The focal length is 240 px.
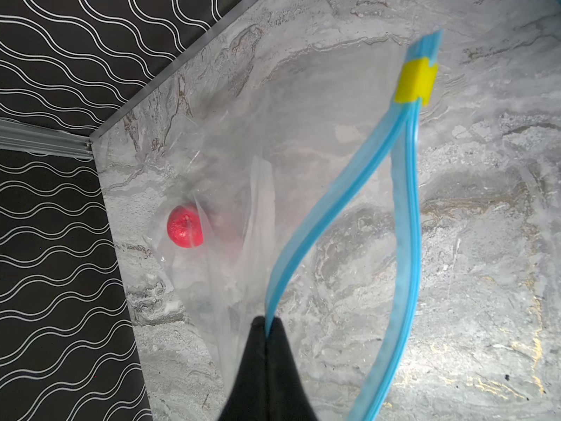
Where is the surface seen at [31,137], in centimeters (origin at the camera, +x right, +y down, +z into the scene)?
(-47.4, -13.0, 41.7)

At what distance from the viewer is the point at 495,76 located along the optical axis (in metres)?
0.23

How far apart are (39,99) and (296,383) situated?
1.882 ft

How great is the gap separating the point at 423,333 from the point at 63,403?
0.53m

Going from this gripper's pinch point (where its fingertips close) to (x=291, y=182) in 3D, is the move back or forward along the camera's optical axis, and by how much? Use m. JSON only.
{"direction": "forward", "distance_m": 0.213}

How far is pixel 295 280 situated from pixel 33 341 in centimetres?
42.5

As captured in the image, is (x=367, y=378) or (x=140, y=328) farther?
(x=140, y=328)

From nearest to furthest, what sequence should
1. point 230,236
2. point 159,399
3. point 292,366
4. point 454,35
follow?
point 292,366 → point 454,35 → point 230,236 → point 159,399

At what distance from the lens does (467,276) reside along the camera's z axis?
0.25 meters

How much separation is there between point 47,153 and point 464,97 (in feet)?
2.29

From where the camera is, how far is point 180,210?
14.56 inches

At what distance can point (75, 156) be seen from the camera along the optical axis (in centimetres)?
49.7

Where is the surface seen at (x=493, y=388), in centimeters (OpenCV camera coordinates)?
(20.3, 15.7, 24.4)

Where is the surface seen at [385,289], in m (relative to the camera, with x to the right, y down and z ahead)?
(0.117, 0.081, 0.274)

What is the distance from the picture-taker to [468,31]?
0.770ft

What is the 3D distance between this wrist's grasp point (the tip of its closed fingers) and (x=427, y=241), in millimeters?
227

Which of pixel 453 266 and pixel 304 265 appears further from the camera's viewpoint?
pixel 304 265

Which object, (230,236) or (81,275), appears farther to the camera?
(81,275)

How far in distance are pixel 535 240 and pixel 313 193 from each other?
0.21 metres

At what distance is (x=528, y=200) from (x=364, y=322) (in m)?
0.19

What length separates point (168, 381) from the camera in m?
0.41

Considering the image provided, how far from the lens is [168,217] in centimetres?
36.8

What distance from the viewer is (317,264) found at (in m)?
0.30

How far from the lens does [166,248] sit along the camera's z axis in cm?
39.7

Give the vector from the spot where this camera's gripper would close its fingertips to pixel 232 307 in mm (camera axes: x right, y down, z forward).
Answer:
(-67, 87, 255)

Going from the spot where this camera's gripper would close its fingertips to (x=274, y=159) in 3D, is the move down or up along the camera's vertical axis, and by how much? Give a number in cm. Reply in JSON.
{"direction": "up", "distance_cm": 11.1}

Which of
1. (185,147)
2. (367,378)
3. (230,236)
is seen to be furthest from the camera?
(185,147)
